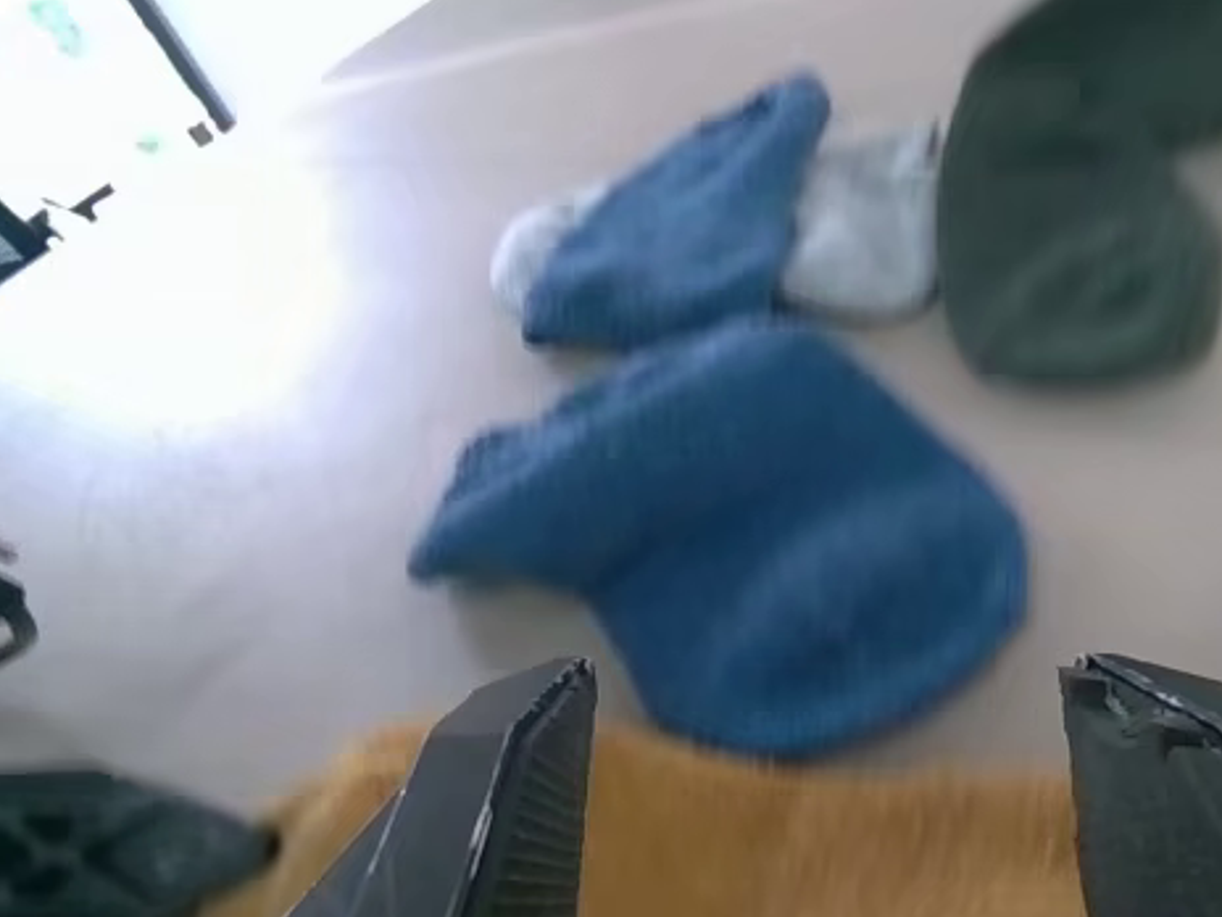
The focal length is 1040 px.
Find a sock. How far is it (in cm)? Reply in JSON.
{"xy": [799, 570], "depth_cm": 19.8}
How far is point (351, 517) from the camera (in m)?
0.301
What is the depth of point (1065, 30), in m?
0.264
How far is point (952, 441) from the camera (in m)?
0.234
